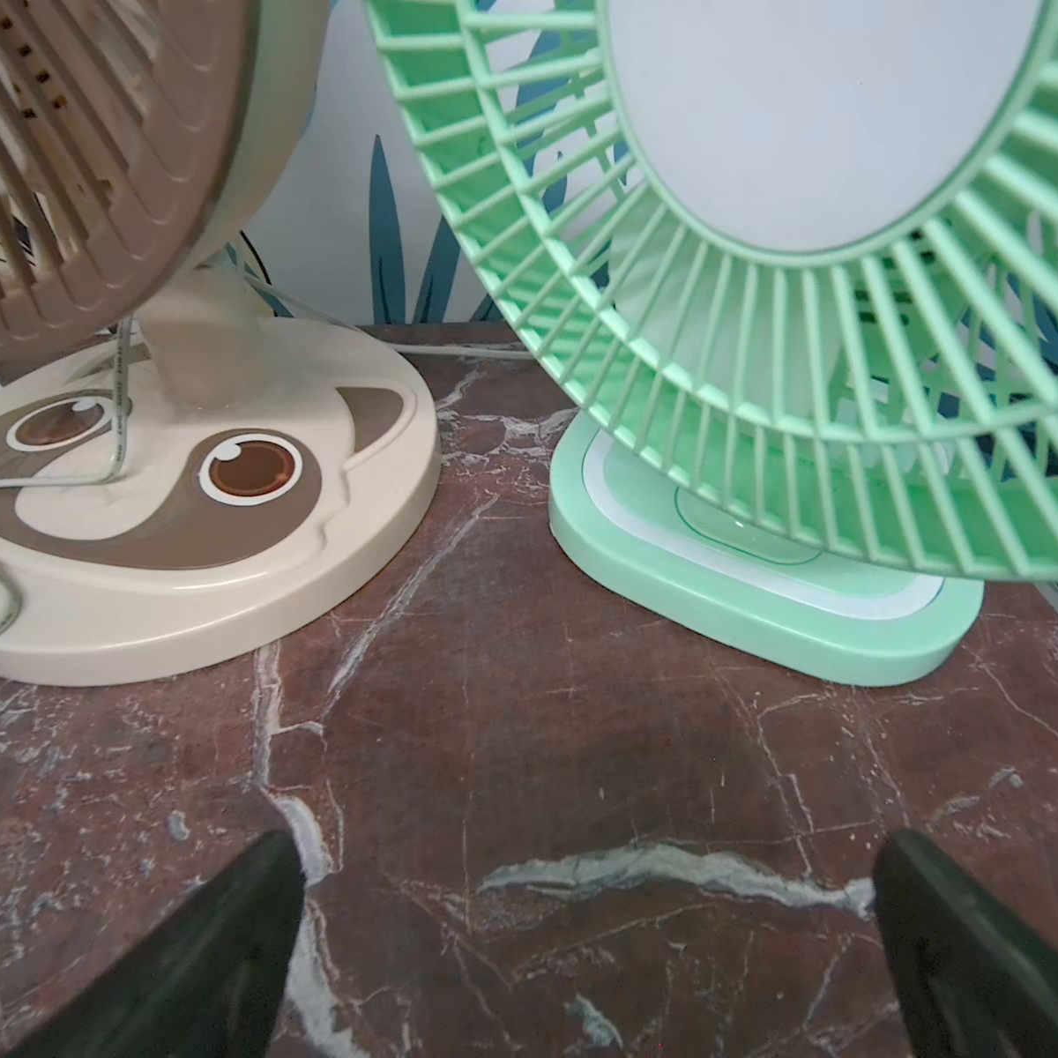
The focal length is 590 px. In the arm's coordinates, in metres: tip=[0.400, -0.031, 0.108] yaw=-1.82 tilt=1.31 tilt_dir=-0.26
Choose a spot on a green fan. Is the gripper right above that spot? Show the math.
Green fan: pixel (975, 292)
Where the gripper would land: (574, 1012)
Offset right in the picture ~ 0.054 m
Offset up in the picture ~ 0.050 m
Picture right, in the arm's axes = (cos(yaw), sin(yaw)) = (cos(-1.82), sin(-1.82)) = (-0.247, -0.969)
Picture up, in the arm's axes = (-sin(yaw), cos(yaw)) = (0.969, -0.247)
Move = offset right * picture right + offset up * picture up = 0.054 * (-0.247, -0.969) + 0.050 * (0.969, -0.247) = (0.035, -0.065) m
Target = tip + move = (0.400, -0.031) + (0.035, -0.065) = (0.435, -0.096) m
Length of the move = sqrt(0.035**2 + (-0.065)**2) = 0.074 m
Lined up (within 0.02 m)? 0.074 >= 0.02, so no
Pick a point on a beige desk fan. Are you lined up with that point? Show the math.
Beige desk fan: pixel (17, 167)
Where the gripper would land: (574, 1012)
Offset right in the picture ~ -0.137 m
Offset up in the picture ~ 0.115 m
Picture right, in the arm's axes = (cos(yaw), sin(yaw)) = (cos(-1.82), sin(-1.82)) = (-0.247, -0.969)
Picture up, in the arm's axes = (-sin(yaw), cos(yaw)) = (0.969, -0.247)
Move = offset right * picture right + offset up * picture up = -0.137 * (-0.247, -0.969) + 0.115 * (0.969, -0.247) = (0.145, 0.104) m
Target = tip + move = (0.400, -0.031) + (0.145, 0.104) = (0.545, 0.073) m
Length of the move = sqrt(0.145**2 + 0.104**2) = 0.178 m
Lined up (within 0.02 m)? 0.178 >= 0.02, so no
